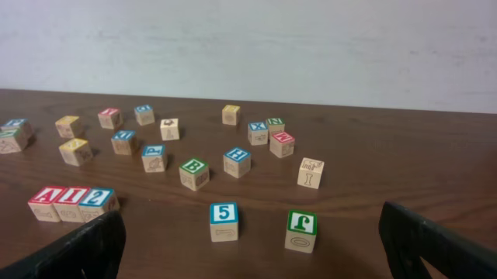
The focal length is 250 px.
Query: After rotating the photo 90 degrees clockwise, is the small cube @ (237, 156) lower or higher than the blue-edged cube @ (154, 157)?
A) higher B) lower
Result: B
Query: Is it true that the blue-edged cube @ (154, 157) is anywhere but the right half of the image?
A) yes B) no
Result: A
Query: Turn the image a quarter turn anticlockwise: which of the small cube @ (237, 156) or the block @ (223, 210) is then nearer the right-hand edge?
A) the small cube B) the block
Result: B
